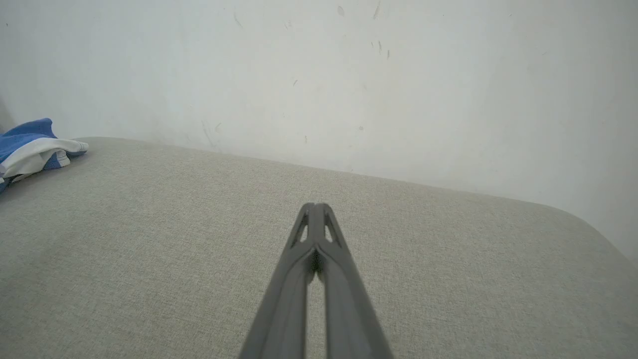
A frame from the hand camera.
(1) I need to know if the surface at (135, 121) is closer than 1000 millimetres to the camera.
Solution: yes
(2) camera to the surface at (429, 151) distance pls
Solution: approx. 540 millimetres
(3) please estimate depth for the surface at (415, 25)
Solution: approx. 419 millimetres
(4) Relative to the camera, is the surface at (481, 156) farther off than the surface at (291, 209)?
Solution: yes
(5) closer to camera: the surface at (163, 271) or the surface at (426, 85)?
Solution: the surface at (163, 271)
(6) Find the real distance, not the image one, between the surface at (415, 25) and the surface at (426, 85).
Solution: approx. 107 millimetres
(7) Not the pixel distance, the real one: how far is the surface at (163, 271) from the surface at (135, 121)?
Solution: approx. 589 millimetres
